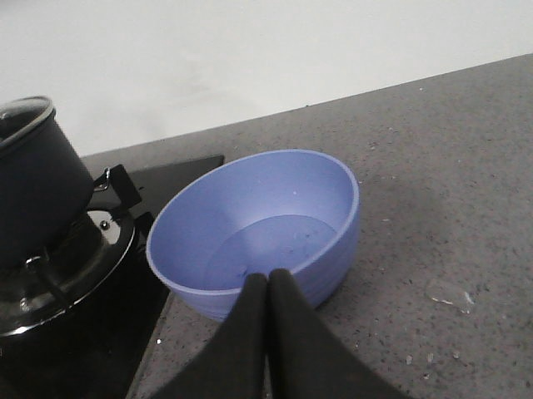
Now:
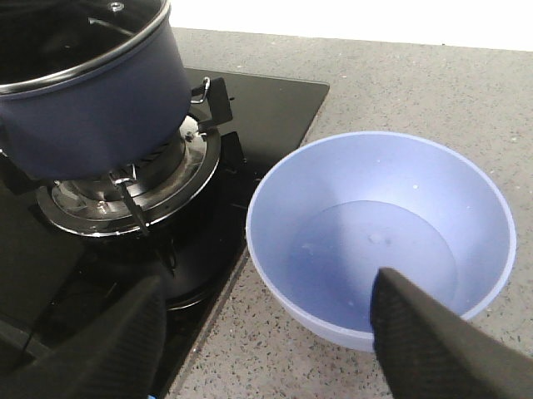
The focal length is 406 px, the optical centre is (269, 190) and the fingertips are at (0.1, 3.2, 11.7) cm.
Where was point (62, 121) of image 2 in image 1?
out of view
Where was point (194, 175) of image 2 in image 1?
[111, 252]
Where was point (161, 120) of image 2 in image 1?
[63, 201]
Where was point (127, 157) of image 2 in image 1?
[34, 239]
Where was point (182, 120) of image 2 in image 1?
[88, 204]
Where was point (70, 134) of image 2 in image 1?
out of view
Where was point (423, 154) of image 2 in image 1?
[288, 162]
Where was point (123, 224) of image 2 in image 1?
[47, 311]
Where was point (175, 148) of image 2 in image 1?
[89, 234]
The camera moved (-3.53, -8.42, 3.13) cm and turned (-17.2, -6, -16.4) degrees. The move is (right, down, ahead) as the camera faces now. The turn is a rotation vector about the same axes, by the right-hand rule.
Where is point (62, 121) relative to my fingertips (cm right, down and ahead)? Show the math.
Same point in image 1: out of view, so can't triangulate
Depth by eye ≈ 26.3 cm
Right of the camera = (x − centre x) × depth ÷ focal length = (62 − 269) × 26.3 ÷ 406 = -13.4 cm
Down from the camera = (y − centre y) × depth ÷ focal length = (121 − 190) × 26.3 ÷ 406 = -4.5 cm
From the fingertips = (right, down, depth) − fingertips = (-13.4, -4.5, 26.3) − (0.1, 3.2, 11.7) = (-13.5, -7.7, 14.6) cm
Between the fingers? no
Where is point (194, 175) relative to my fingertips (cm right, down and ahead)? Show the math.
Same point in image 1: (111, 252)
Lens distortion: small
With the camera's turn undone = (111, 252) rotated by (17.2, 6, 16.4) degrees = (163, 90)
Shift in y = 90 − 175 = -85 px
Pixels from centre = 90 − 190 = -100 px
Depth = (focal length × move down − pixels from centre × move ahead) ÷ shift = (406 × (-8.42) − (-100) × 3.13) ÷ (-85) = (-3418.52 − (-313)) ÷ (-85) = -3105.52 ÷ (-85) = 36.5 cm
Right of the camera = (x − centre x) × depth ÷ focal length = (194 − 269) × 36.5 ÷ 406 = -6.7 cm
Down from the camera = (y − centre y) × depth ÷ focal length = (175 − 190) × 36.5 ÷ 406 = -1.3 cm
From the fingertips = (right, down, depth) − fingertips = (-6.7, -1.3, 36.5) − (0.1, 3.2, 11.7) = (-6.8, -4.5, 24.8) cm
Between the fingers? no
